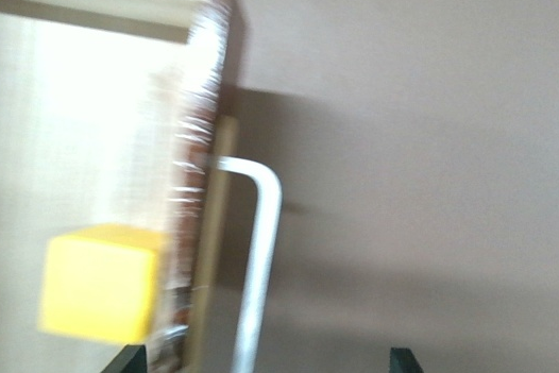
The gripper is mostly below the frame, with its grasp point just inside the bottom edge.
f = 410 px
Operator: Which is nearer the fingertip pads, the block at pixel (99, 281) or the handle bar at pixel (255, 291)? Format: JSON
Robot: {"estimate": "handle bar"}
